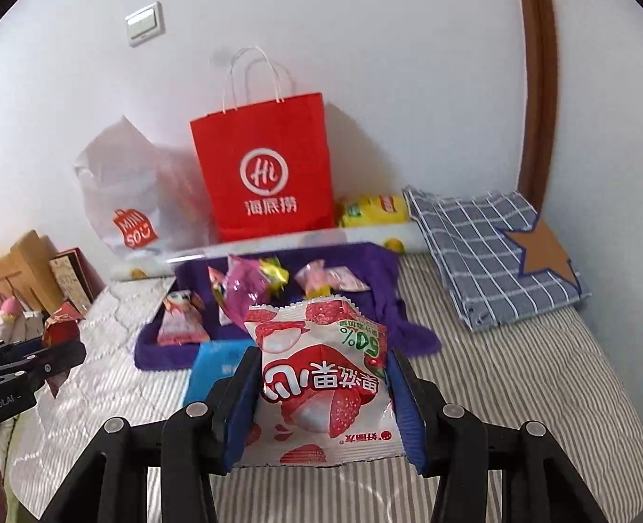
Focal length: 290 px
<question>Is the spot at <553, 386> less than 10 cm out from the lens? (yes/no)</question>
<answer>No.</answer>
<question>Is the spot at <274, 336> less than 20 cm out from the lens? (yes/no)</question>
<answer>Yes.</answer>
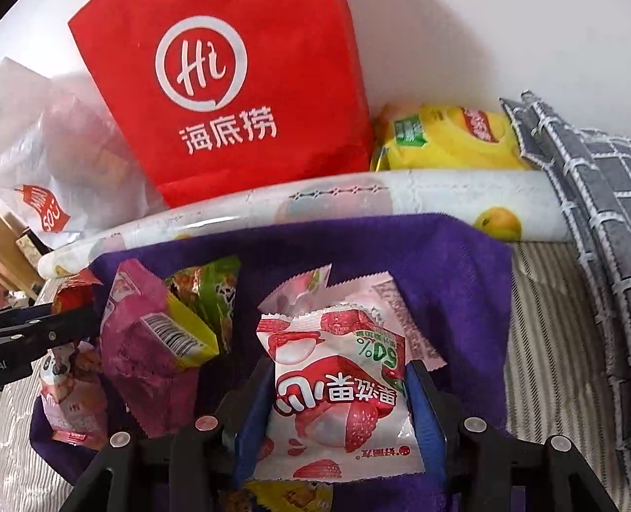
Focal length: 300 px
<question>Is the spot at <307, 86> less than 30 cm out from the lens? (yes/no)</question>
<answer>Yes.</answer>
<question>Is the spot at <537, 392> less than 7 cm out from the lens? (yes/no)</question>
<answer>No.</answer>
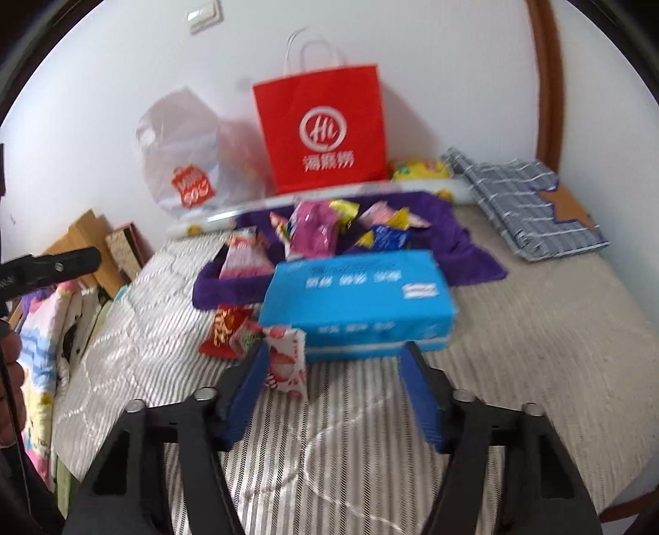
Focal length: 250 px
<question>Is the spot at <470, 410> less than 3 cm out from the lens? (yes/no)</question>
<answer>No.</answer>
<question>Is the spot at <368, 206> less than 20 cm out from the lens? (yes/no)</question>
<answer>No.</answer>
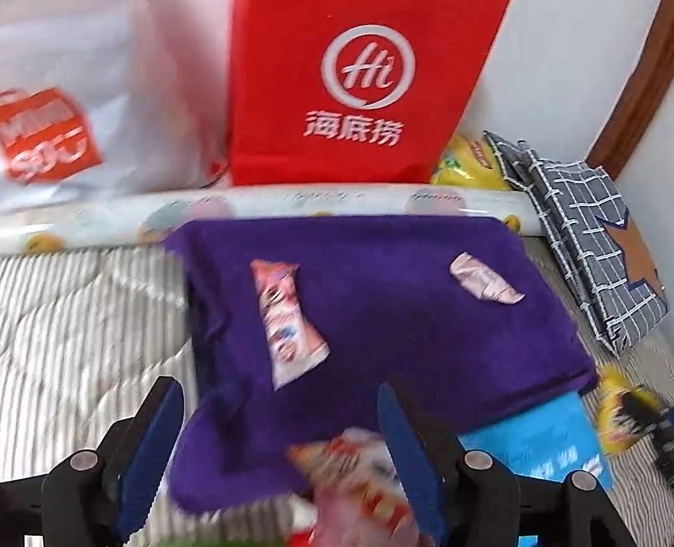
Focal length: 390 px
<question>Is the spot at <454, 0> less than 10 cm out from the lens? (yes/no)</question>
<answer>No.</answer>
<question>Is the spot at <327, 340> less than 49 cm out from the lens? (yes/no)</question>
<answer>Yes.</answer>
